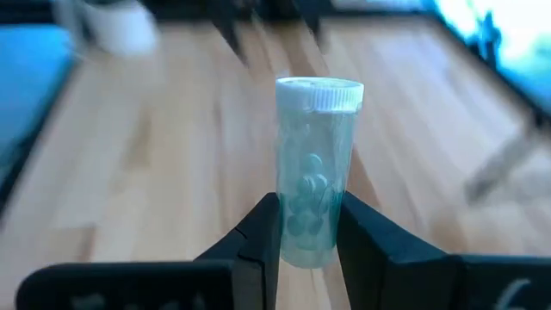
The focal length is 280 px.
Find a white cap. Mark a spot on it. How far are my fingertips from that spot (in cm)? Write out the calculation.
Where the fingertips would meet: at (308, 203), depth ~ 10.9 cm
White cap: at (325, 95), depth ~ 7.9 cm
Ahead = object depth - fingertip depth = 7.9 - 10.9 = -3.0 cm
Right of the fingertips ~ 0.2 cm
Down from the fingertips ~ -3.6 cm
Total distance = sqrt(ahead**2 + right**2 + down**2) = sqrt((-3.0)**2 + 0.2**2 + (-3.6)**2) = 4.7 cm
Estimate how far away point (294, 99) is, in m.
0.08
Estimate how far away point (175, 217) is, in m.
0.29
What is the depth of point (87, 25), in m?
0.46
